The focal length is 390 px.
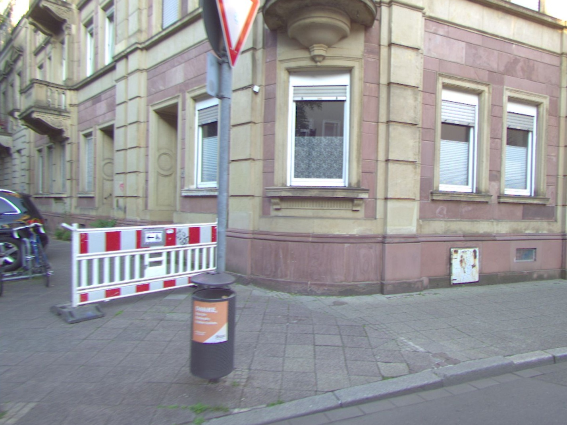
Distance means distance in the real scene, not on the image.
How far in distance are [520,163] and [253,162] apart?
5600mm

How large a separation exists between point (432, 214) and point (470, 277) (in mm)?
1318

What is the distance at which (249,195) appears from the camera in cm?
681

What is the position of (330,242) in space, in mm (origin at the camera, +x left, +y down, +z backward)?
(-741, 450, -6154)

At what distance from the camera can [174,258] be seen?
857 cm

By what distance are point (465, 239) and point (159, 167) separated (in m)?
7.16

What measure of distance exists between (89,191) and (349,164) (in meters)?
9.67

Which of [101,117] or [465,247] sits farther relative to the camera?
[101,117]

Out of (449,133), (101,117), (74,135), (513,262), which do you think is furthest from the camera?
(74,135)

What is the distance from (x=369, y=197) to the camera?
6.37 meters

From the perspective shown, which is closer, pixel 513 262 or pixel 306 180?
pixel 306 180

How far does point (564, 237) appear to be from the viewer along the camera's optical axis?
7944mm

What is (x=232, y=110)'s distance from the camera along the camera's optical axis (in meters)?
3.30

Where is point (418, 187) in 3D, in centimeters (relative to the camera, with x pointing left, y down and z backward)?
(-227, -40, -653)

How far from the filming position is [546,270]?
25.3 ft

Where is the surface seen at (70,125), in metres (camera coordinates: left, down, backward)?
(7.31, -2.89, -13.96)

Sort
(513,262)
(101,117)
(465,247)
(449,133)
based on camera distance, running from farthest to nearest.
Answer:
1. (101,117)
2. (449,133)
3. (513,262)
4. (465,247)

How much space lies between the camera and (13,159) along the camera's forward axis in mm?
20804

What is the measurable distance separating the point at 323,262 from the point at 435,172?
2.60 m

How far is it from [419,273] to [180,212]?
5102 millimetres

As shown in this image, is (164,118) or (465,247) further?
(164,118)

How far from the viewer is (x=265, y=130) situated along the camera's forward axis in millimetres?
6704

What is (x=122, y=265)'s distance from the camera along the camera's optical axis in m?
8.29
